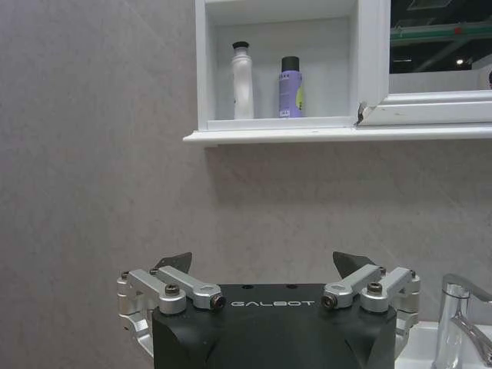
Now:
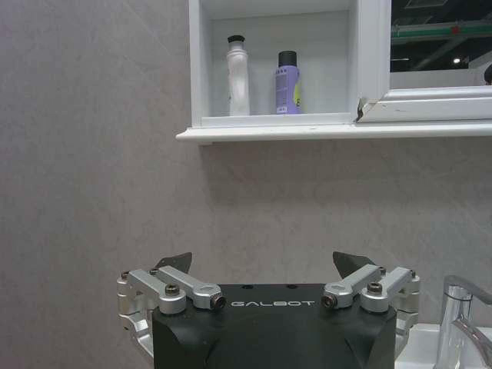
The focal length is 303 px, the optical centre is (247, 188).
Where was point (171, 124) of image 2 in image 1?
[177, 127]
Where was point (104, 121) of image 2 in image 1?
[113, 123]
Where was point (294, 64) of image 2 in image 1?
[297, 69]
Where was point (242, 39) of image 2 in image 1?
[246, 45]
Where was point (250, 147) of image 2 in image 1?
[254, 149]
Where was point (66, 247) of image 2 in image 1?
[74, 247]
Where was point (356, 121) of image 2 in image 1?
[356, 125]
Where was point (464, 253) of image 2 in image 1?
[462, 252]
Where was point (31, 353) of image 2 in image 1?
[40, 349]
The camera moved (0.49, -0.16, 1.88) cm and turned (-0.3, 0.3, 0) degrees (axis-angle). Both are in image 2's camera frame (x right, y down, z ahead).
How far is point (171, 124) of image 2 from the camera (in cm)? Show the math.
In image 1: (177, 127)
Lens distortion: small
With the camera's turn undone = (177, 127) rotated by (0.3, -0.3, 0) degrees = (175, 125)
Parallax in x = 175 − 171 = 4 px, too small to triangulate
Estimated depth ≈ 64.3 cm
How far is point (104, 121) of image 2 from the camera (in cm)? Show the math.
In image 1: (113, 123)
Lens distortion: small
With the camera's turn undone = (113, 123) rotated by (0.3, -0.3, 0) degrees = (111, 121)
Parallax in x = 111 − 104 = 7 px, too small to triangulate
Estimated depth ≈ 66.3 cm
